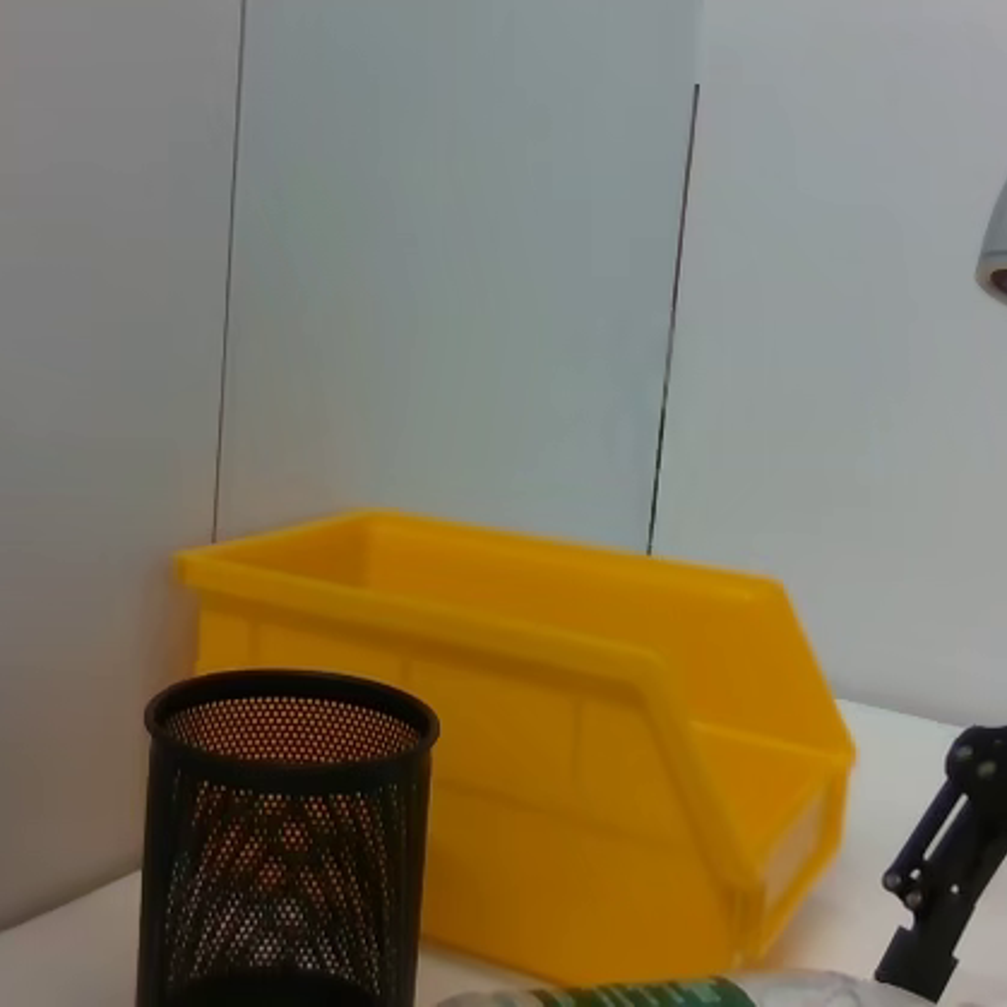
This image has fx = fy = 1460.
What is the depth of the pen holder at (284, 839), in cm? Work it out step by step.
Physical span ≈ 7.7 cm
Edge pixels: (144, 836), (425, 844)
Span in pixels = √((425 - 144)² + (844 - 836)²) = 281 px
Depth = focal length · physical span / span in pixels = 1460 · 7.7 / 281 = 40.0 cm
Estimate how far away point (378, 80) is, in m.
0.614
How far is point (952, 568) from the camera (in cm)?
81.4
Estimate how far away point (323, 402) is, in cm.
61.3
